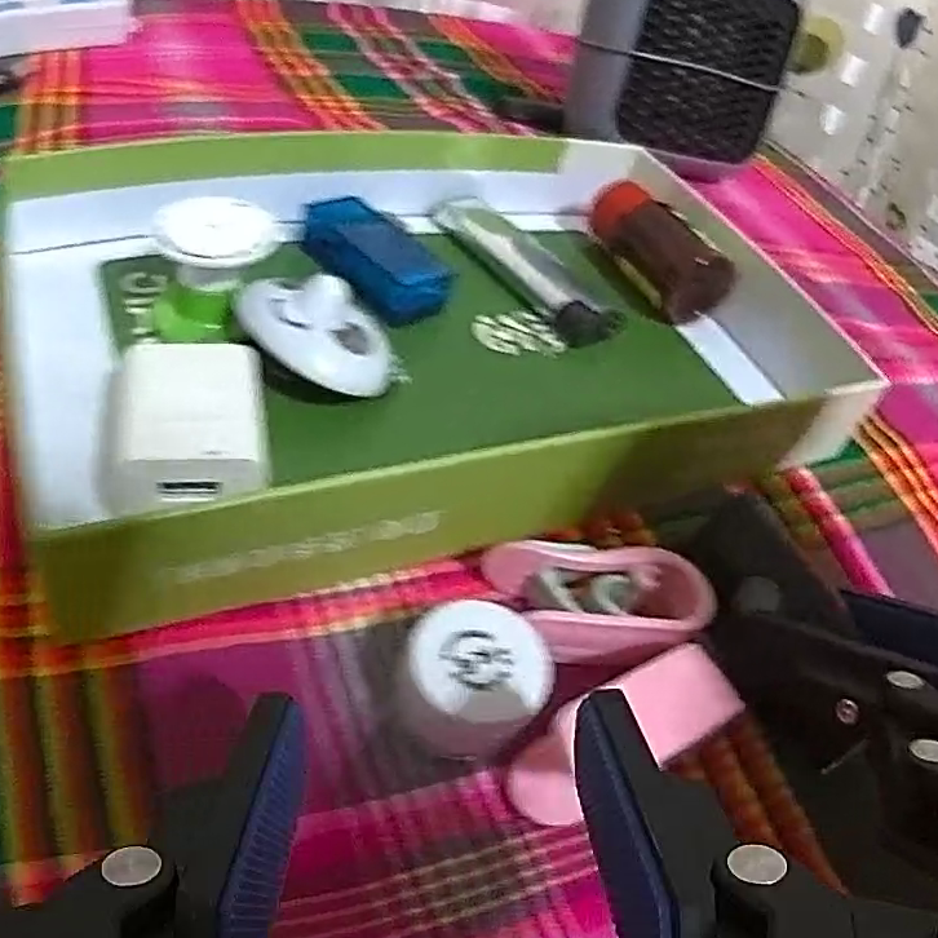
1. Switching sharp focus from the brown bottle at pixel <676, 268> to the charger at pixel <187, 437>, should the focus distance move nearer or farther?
nearer
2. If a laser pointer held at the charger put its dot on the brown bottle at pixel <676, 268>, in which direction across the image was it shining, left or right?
right
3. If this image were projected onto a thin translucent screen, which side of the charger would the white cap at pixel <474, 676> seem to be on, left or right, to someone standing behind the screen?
left
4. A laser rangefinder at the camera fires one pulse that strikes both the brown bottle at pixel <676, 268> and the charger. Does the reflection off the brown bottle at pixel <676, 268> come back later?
yes
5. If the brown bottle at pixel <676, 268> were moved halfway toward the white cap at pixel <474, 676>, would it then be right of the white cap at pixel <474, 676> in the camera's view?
yes
